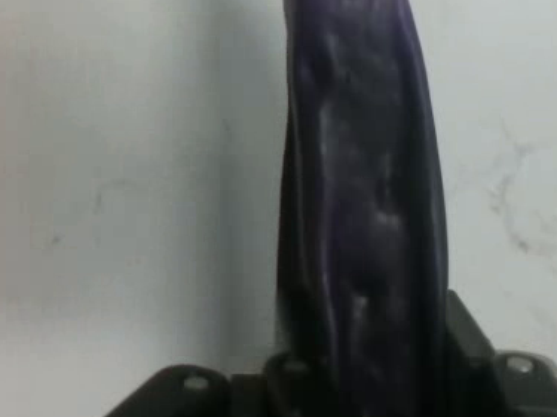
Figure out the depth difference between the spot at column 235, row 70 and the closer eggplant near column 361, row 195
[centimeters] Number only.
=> 9.6
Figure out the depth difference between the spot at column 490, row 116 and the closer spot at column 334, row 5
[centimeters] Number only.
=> 9.6
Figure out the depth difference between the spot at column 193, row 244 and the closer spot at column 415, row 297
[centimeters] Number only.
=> 9.5
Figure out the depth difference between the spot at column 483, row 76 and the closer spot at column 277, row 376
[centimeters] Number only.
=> 13.1
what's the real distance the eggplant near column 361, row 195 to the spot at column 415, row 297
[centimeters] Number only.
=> 2.0
